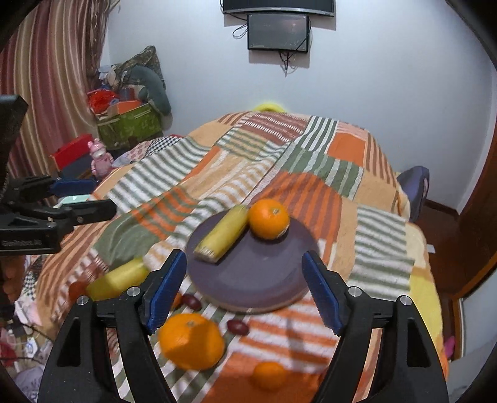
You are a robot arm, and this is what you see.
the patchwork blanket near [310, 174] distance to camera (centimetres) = 40.9
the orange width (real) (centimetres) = 6.2
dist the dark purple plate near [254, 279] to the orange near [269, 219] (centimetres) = 8.8
